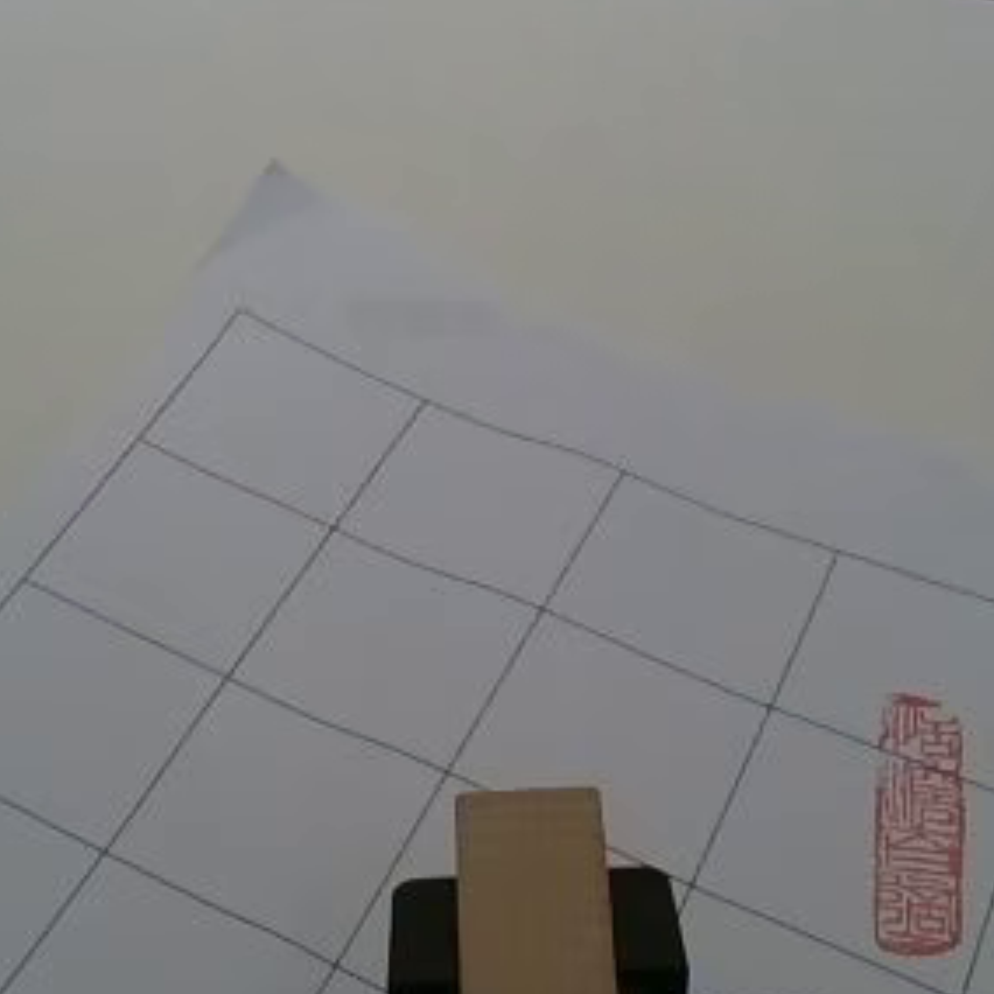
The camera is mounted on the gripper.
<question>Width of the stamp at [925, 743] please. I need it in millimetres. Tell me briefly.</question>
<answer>The physical width of the stamp at [925, 743] comes out to 14 millimetres.</answer>
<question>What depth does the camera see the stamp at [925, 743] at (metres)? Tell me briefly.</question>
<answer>The distance from the camera to the stamp at [925, 743] is 0.210 metres.</answer>
